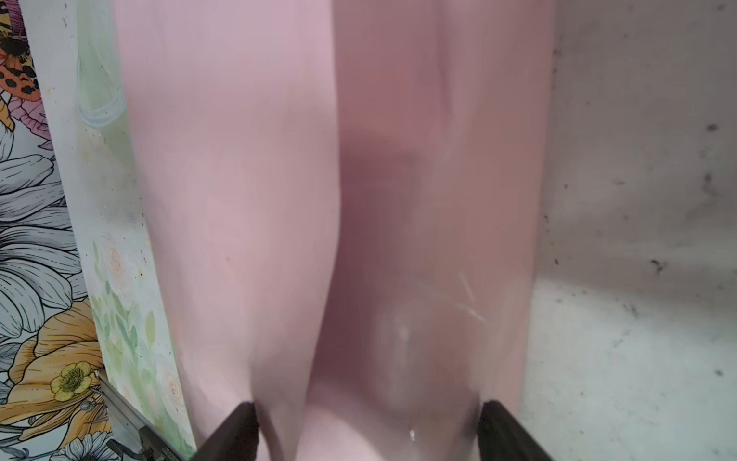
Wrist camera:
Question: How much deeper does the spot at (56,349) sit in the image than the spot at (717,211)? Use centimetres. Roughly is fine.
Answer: by 47 centimeters

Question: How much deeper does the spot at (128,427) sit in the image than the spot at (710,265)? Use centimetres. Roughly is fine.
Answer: by 45 centimeters

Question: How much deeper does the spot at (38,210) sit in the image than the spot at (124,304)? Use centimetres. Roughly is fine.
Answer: by 10 centimeters

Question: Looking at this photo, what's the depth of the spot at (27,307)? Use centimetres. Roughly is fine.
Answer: 53 centimeters.

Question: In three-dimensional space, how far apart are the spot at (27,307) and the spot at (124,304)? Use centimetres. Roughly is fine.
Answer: I'd say 25 centimeters.

